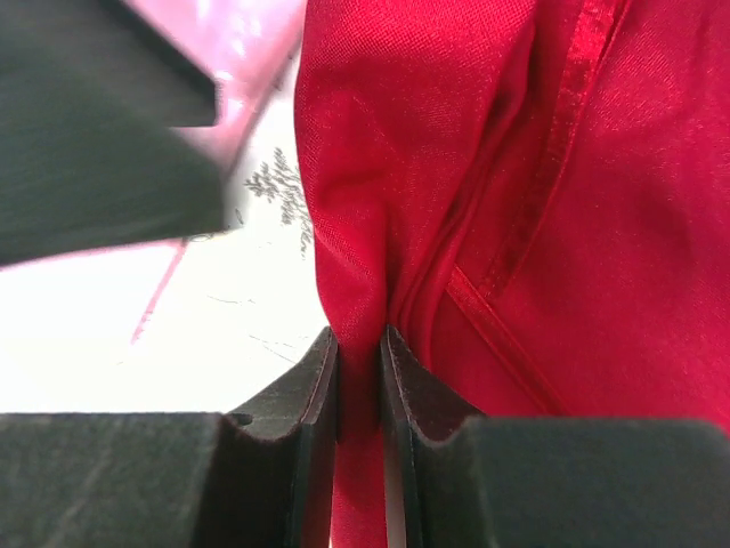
Test item: indicate whether the cloth at <516, 160> is located left or right of the gripper. Reply in plain English.
Confirmed: right.
Tool tip moves 4.1 centimeters along its heading. Still short of the cloth at <516, 160> afterwards? Write 1 for yes and 0 for no.
0
